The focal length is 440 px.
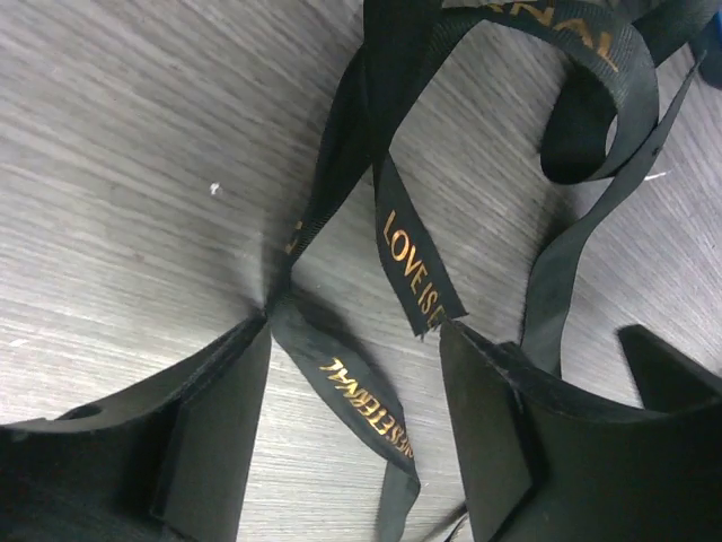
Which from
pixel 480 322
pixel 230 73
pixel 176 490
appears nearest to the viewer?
pixel 176 490

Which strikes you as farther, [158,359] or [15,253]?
[158,359]

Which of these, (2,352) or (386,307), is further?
(386,307)

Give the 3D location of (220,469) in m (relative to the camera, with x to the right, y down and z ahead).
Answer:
(-0.032, 0.044, 0.099)

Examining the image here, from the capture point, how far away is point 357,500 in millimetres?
260

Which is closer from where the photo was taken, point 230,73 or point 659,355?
point 230,73

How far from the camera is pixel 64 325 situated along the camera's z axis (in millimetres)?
126

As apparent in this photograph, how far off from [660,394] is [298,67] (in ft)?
0.680

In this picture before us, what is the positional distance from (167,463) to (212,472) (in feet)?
0.082

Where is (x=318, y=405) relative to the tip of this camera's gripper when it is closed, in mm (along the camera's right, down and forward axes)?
(-15, 39, 41)

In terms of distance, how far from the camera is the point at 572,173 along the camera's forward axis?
0.489ft

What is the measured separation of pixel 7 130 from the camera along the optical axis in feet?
0.307

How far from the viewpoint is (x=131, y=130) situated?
101mm

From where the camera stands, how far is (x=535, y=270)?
18.2 centimetres

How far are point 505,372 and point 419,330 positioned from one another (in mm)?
84

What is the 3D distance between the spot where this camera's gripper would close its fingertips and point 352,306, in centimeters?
1.3

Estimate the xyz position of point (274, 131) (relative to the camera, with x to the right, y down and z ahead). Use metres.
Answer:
(-0.022, -0.036, 0.113)

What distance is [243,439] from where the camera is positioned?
11.9 cm

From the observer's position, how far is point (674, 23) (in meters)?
0.128

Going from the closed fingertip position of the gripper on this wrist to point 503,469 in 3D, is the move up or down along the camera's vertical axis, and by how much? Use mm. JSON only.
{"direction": "down", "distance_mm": 20}

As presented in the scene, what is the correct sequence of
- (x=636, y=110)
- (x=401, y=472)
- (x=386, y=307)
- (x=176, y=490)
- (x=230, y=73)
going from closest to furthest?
(x=176, y=490) → (x=230, y=73) → (x=636, y=110) → (x=386, y=307) → (x=401, y=472)

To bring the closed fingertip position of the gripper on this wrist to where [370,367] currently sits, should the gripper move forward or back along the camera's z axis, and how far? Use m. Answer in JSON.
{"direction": "forward", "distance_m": 0.036}

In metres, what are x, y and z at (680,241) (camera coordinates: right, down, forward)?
(0.151, -0.015, 0.207)

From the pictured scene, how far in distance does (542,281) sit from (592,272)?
2.9cm

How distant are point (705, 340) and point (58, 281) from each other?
1.172 ft

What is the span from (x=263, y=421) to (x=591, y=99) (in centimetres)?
16.8

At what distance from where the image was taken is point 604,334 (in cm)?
23.8
